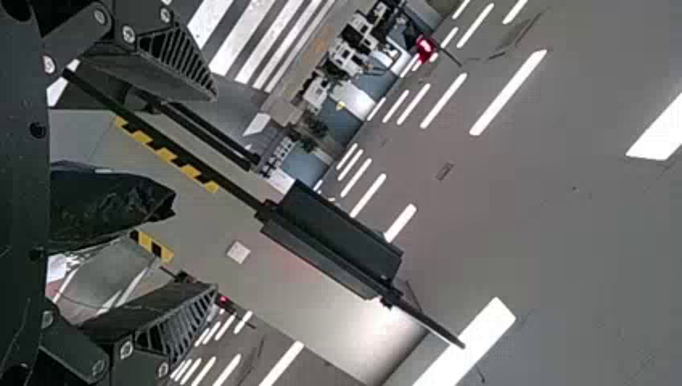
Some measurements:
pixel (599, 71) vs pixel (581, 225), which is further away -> pixel (599, 71)
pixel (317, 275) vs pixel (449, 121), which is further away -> pixel (449, 121)
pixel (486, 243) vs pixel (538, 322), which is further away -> pixel (486, 243)
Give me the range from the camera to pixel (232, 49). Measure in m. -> 3.19 m
